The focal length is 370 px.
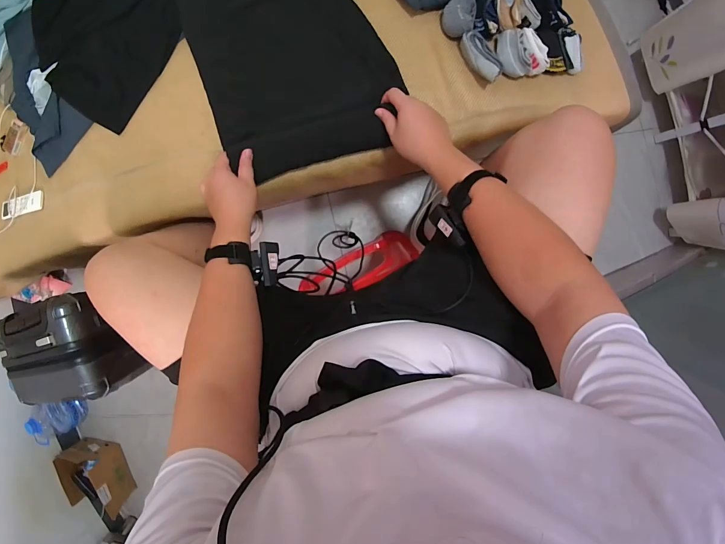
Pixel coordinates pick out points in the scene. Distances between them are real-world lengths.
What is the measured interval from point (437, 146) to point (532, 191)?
140 millimetres

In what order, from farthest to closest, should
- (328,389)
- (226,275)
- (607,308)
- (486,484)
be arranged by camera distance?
(226,275)
(328,389)
(607,308)
(486,484)

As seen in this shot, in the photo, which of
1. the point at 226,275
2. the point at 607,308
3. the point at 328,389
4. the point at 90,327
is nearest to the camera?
the point at 607,308

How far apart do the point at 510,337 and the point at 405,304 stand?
15.1 cm

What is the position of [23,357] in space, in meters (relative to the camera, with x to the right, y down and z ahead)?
(-0.658, 0.189, 0.482)

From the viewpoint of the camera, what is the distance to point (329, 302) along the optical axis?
538 millimetres

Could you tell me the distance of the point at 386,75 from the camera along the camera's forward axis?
1.821 feet

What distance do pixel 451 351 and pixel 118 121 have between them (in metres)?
0.69

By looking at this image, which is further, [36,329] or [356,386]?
[36,329]

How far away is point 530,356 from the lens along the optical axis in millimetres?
446

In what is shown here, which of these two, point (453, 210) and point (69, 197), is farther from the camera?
point (69, 197)

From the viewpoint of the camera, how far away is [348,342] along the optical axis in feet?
1.36

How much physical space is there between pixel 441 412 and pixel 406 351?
101 millimetres

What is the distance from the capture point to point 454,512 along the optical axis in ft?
0.69

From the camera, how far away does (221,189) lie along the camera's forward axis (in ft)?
1.69

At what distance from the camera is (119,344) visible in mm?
581

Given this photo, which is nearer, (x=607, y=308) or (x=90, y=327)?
(x=607, y=308)

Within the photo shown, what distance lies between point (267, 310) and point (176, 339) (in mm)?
143

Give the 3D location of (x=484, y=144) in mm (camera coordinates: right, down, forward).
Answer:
(219, -217, 594)

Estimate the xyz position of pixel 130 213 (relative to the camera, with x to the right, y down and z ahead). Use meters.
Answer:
(-0.434, -0.106, 0.586)

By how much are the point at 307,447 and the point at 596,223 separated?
0.46m

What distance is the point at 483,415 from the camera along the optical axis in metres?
0.28

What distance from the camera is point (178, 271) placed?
0.48 m
